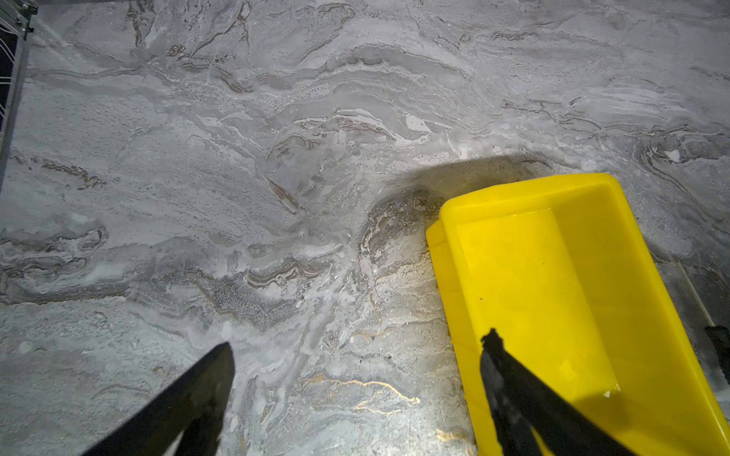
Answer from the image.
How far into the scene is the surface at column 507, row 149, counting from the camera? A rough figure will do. 33 centimetres
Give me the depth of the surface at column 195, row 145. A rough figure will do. 31 centimetres
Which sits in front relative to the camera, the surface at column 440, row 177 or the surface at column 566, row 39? the surface at column 440, row 177
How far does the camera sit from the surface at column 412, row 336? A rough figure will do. 27 centimetres
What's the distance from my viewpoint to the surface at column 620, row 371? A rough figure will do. 26 centimetres
